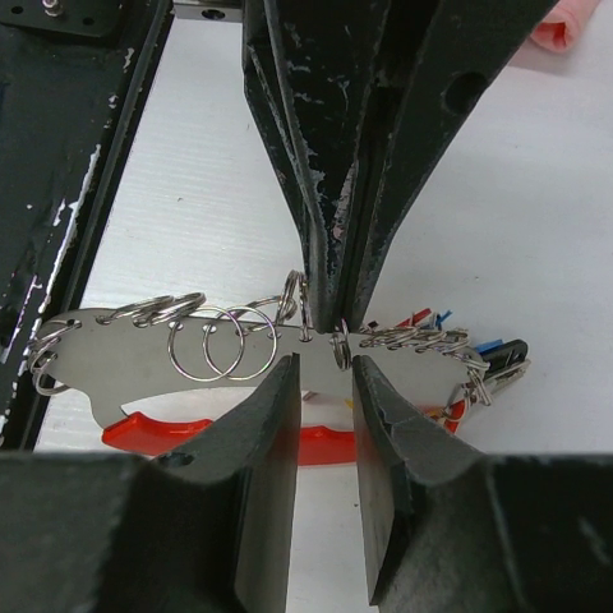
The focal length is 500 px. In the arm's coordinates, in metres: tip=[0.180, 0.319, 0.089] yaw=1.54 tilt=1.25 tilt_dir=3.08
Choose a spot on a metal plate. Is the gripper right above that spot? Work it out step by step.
Metal plate: at (129, 364)
Spot straight below the gripper: (323, 374)
Error right in the picture: about -0.060 m
Error up in the picture: about 0.000 m
Picture right, in the arm's axes = (cos(yaw), sin(yaw)) = (cos(1.54), sin(1.54)) = (0.031, 1.000)
Picture up, in the arm's axes = (-sin(yaw), cos(yaw)) = (-1.000, 0.031)
Move = error right * picture right + error up * picture up = -0.060 * (0.031, 1.000) + 0.000 * (-1.000, 0.031) = (-0.002, -0.060) m
Target = tip + move = (0.180, 0.319) + (-0.002, -0.060) = (0.178, 0.259) m
Length of the move = sqrt((-0.002)^2 + (-0.060)^2) = 0.060 m
Lined up (within 0.02 m)? 0.060 >= 0.02, so no
